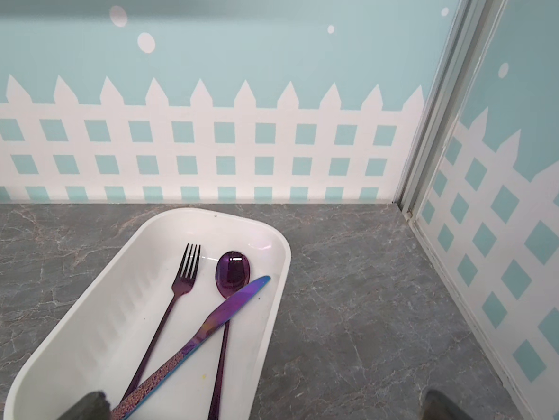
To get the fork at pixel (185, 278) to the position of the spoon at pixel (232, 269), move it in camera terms 0.056 metres right, 0.012 metres up and 0.011 metres back.
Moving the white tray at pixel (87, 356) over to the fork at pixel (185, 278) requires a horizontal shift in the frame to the right.
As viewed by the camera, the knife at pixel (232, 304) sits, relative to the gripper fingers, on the left.
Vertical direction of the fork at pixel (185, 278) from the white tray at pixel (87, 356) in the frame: up
